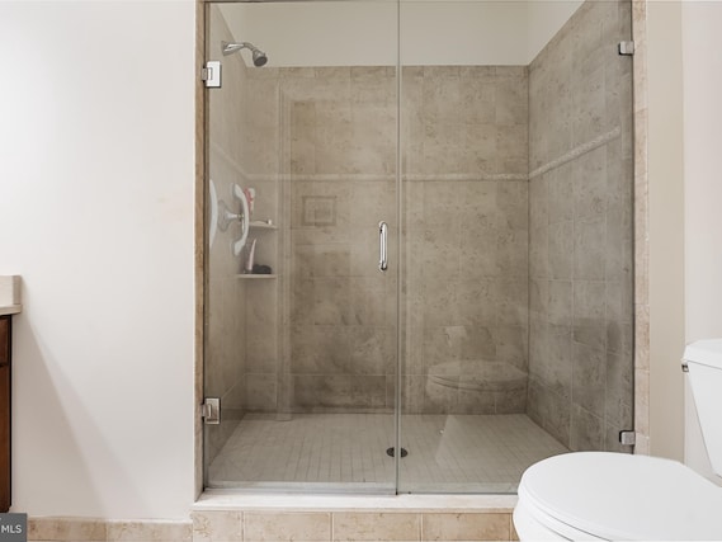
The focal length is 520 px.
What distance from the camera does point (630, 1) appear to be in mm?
1968

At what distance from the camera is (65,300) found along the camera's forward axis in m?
1.80

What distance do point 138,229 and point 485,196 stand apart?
1.25 metres

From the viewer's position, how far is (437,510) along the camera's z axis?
5.87 feet

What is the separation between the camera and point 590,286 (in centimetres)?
198

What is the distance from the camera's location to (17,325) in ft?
5.87

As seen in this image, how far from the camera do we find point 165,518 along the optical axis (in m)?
1.80

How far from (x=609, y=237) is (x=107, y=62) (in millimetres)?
1912

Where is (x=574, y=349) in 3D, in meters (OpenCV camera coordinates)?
(0.80, 0.29, 1.99)

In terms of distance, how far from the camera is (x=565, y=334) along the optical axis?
199cm

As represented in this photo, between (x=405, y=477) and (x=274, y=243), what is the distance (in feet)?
3.21

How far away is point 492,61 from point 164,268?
4.61 feet

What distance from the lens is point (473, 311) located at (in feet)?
6.42

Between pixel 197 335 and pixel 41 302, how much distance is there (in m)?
0.55

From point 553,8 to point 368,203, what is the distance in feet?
3.37

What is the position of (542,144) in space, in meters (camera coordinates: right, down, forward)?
(0.67, -0.47, 1.96)

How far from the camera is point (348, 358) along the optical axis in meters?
1.94

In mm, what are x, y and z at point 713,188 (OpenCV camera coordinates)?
(1143, -267, 1736)
